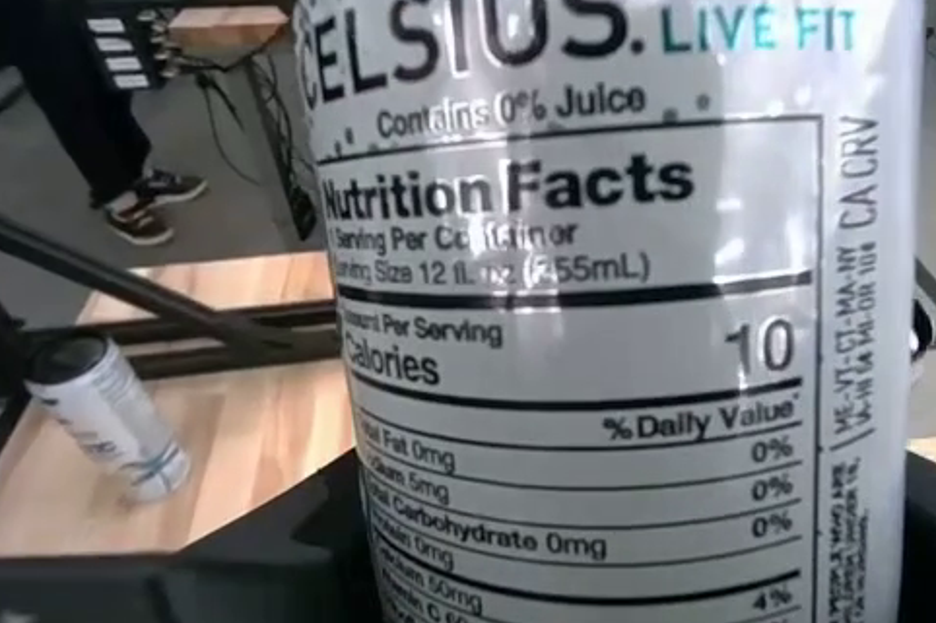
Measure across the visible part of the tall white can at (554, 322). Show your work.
True size ≈ 5.4 cm
Opposite edges: (342, 322), (909, 322)
Size in pixels = 909 - 342 = 567 px
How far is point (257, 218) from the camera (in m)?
2.271
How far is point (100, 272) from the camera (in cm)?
54.4
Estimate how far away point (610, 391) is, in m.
0.051
